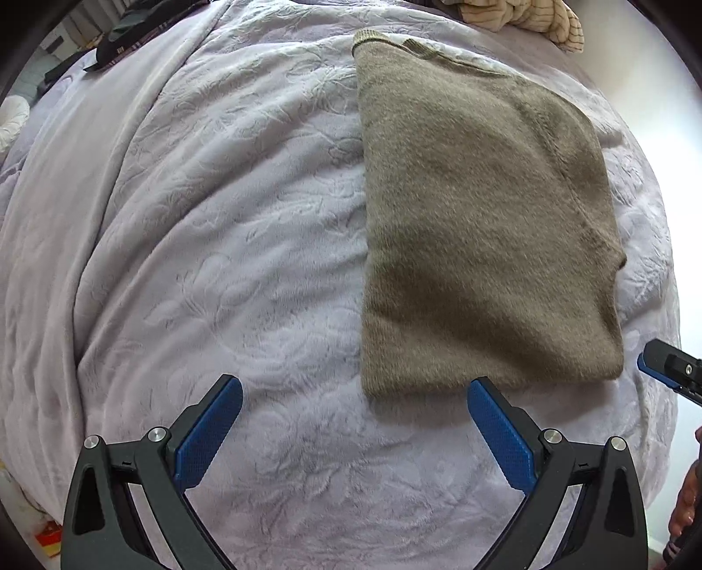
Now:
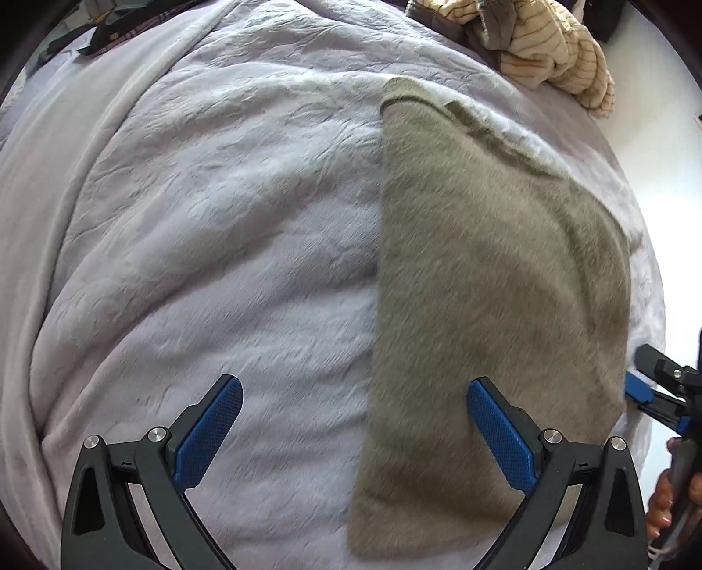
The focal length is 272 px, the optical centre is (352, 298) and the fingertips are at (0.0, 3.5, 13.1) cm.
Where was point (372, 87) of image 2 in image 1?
[347, 43]
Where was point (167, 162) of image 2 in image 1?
[200, 116]
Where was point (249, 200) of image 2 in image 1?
[266, 120]
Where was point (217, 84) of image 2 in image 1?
[229, 63]
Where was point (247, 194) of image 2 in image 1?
[264, 117]
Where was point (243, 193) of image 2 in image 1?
[261, 117]
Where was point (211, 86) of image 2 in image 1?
[224, 65]
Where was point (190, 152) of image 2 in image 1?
[218, 106]
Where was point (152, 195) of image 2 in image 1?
[190, 138]
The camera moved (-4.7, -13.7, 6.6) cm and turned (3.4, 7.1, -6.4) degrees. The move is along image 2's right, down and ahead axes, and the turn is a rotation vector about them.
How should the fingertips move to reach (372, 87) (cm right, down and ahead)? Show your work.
In image 1: (347, 43)
Lens distortion: too large to triangulate
Estimated depth: about 17.2 cm
Right of the camera: about 1.6 cm
Down from the camera: about -17.3 cm
Offset = (right, down, depth) - fingertips = (1.6, -17.3, 17.2) - (0.0, 3.5, 13.1) = (1.6, -20.8, 4.1) cm
Between the fingers? no
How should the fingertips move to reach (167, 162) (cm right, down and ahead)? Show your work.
In image 1: (200, 116)
Lens distortion: too large to triangulate
Estimated depth: about 14.4 cm
Right of the camera: about -13.4 cm
Down from the camera: about -9.9 cm
Offset = (right, down, depth) - fingertips = (-13.4, -9.9, 14.4) - (0.0, 3.5, 13.1) = (-13.4, -13.4, 1.3) cm
Between the fingers? no
